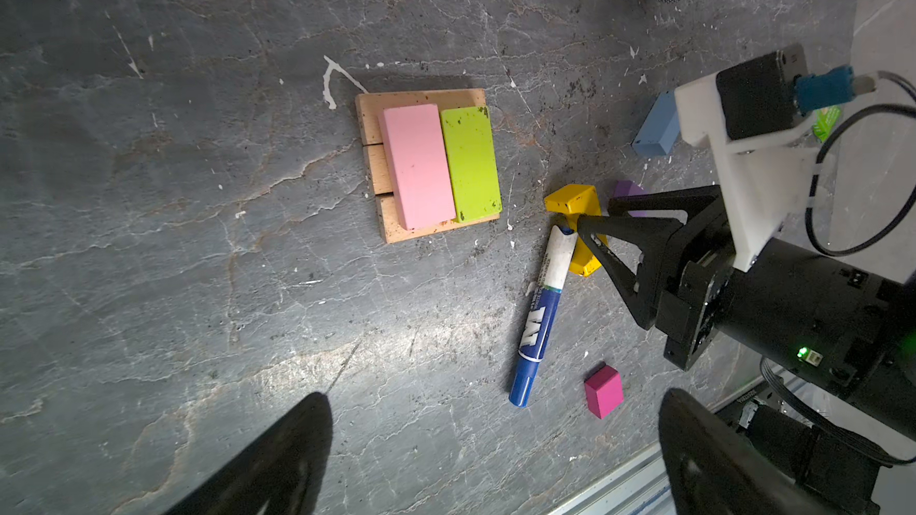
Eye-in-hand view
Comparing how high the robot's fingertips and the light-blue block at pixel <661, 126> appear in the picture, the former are lower.
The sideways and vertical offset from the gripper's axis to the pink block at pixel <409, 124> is 1.7 inches left and 1.8 inches up.
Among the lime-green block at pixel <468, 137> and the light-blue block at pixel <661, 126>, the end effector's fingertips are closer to the lime-green block.
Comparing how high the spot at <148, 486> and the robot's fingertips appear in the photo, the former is lower.
